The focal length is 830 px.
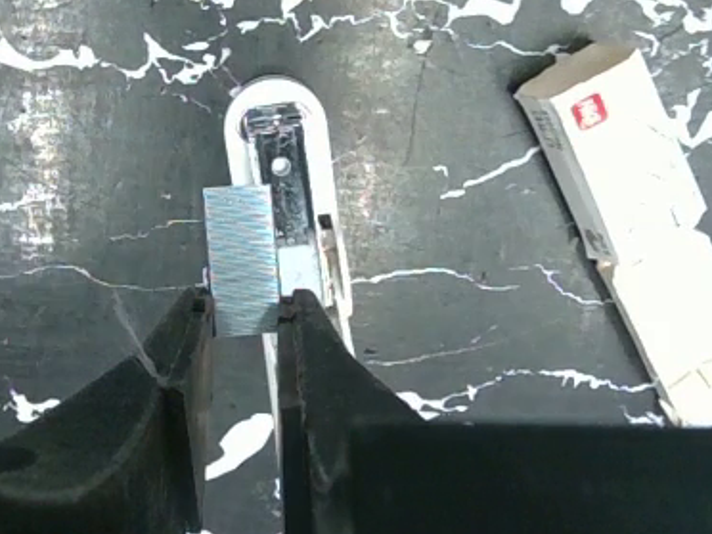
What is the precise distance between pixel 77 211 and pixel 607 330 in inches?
6.41

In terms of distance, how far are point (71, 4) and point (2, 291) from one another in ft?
0.277

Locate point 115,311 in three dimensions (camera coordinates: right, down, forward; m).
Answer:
(-0.070, 0.013, 0.239)

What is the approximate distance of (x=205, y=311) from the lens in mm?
131

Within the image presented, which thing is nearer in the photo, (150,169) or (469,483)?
(469,483)

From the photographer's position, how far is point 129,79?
0.705 ft

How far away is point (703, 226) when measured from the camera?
0.255m

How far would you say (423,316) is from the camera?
254 millimetres

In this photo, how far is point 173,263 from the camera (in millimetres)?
236

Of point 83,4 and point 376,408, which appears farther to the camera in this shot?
point 83,4

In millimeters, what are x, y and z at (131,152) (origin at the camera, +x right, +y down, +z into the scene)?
(-62, -31, 222)

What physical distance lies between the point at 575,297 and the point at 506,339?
0.95 inches

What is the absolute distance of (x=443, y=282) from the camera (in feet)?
0.820

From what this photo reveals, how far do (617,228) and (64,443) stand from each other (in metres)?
0.181

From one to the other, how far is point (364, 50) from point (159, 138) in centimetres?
6.0

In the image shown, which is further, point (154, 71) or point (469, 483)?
point (154, 71)

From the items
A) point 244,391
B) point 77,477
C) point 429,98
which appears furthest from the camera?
point 244,391

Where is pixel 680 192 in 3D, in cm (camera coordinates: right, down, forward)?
(8.6, -2.0, 22.8)

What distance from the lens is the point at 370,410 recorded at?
0.295 feet

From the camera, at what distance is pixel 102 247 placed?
231 millimetres

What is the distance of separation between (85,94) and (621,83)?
13.9 cm

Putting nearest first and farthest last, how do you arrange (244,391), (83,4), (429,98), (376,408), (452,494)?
(452,494) < (376,408) < (83,4) < (429,98) < (244,391)

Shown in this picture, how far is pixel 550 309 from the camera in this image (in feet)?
0.847
